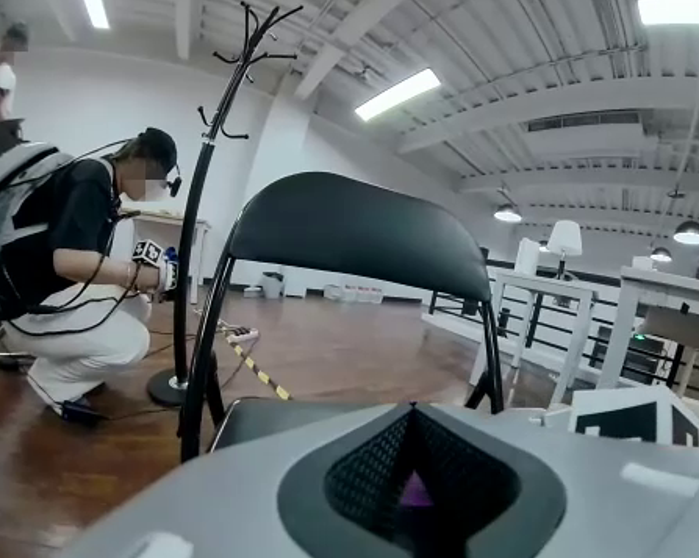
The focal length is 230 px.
Depth estimate for the backrest at pixel (x=351, y=232), please. Answer: 37.7cm
With the spot at pixel (x=222, y=360) as zero, what's the depth of the spot at pixel (x=529, y=374)? Answer: 23.2cm
From this vantage point, how far off is the spot at pixel (x=299, y=335)? Answer: 183.7cm
How far from the spot at pixel (x=571, y=283) is the backrest at pixel (x=351, y=232)? Answer: 119.2cm
